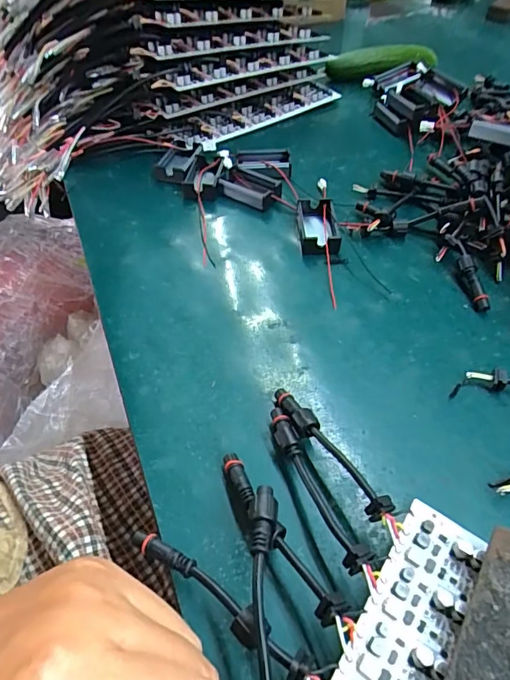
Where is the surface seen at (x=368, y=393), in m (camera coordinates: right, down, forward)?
(0.070, 0.033, 0.283)

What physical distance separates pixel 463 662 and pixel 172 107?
0.498 metres

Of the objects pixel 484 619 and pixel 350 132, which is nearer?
pixel 484 619

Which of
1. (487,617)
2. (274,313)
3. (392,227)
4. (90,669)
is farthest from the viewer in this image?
(392,227)

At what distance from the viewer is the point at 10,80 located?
0.453 metres

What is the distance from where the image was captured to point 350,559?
19.6 cm

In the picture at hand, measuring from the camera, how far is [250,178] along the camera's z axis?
0.430 metres

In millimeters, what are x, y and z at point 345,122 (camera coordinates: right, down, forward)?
(106, -253, 536)

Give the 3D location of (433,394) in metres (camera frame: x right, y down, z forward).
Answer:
(0.110, 0.034, 0.283)

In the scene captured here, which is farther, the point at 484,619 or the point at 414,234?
the point at 414,234

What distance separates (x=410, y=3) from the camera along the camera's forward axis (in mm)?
839

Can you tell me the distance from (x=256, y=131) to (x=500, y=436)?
0.403m

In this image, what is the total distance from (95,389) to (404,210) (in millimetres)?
338

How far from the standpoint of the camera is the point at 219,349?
0.309 metres

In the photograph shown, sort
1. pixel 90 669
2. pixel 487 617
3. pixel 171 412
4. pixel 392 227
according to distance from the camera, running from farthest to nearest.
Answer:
pixel 392 227 > pixel 171 412 > pixel 487 617 > pixel 90 669

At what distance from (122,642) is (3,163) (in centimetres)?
50.7

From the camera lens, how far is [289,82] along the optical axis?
0.533 metres

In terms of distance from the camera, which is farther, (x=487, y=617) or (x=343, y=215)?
(x=343, y=215)

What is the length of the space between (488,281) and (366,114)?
303mm

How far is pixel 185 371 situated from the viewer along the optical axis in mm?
297

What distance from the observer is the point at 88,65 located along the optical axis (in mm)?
442

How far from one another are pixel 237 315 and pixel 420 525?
17.9cm

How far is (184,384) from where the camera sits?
289 millimetres
